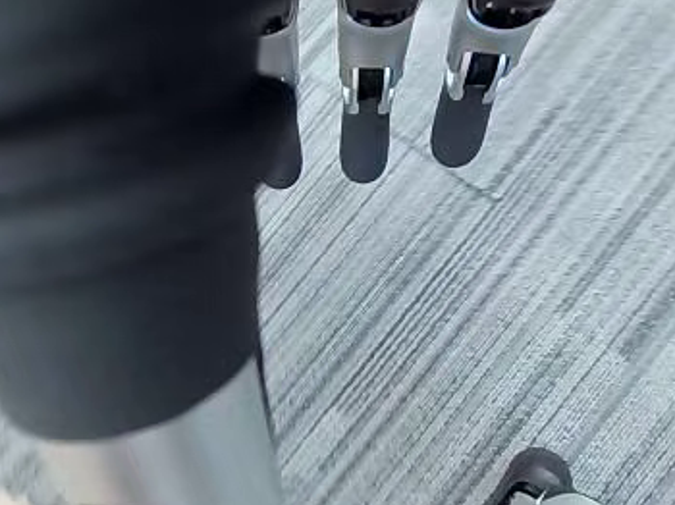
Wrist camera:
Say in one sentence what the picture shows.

The picture shows a close view of a robot hand's dark-tipped fingers over a grey, streaky-patterned floor.

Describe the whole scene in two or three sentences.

A robot hand with dark-tipped, silver-grey fingers is seen above a grey floor covered in streaky diagonal lines. A large, blurry dark part with a pale grey section below it fills the left side of the view. Another dark, rounded tip with a light grey part shows at the bottom edge towards the right.

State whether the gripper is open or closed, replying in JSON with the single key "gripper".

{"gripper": "open"}

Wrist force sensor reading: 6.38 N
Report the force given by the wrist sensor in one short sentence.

The wrist force sensor reads 6.38 N.

Let me know the depth of the point at (442, 384).

~0.590 meters

